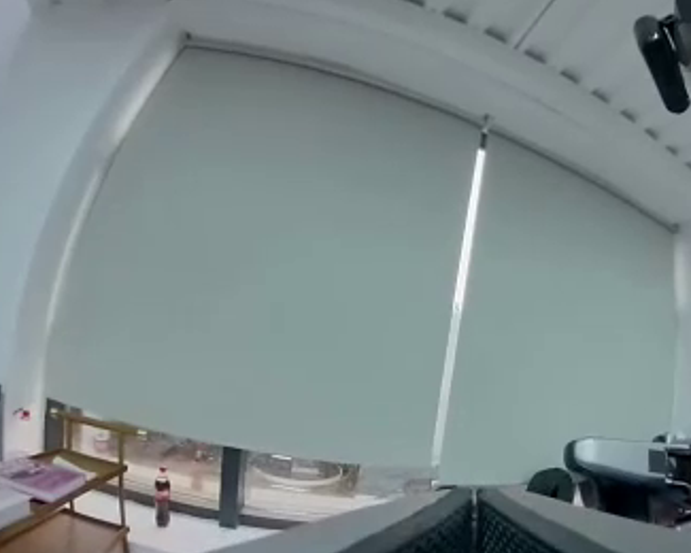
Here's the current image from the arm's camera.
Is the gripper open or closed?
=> It's not possible to tell, because the gripper's fingers can't be clearly made out in this photo.
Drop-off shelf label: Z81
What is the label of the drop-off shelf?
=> Z81
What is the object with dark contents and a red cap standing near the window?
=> A bottle of dark soda
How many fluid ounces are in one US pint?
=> 16 fluid ounces
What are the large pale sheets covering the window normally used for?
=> They are normally used to block sunlight and give privacy.
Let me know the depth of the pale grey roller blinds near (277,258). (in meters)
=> 1.40
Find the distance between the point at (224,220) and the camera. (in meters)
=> 1.43
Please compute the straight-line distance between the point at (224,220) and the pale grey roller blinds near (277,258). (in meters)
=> 0.29
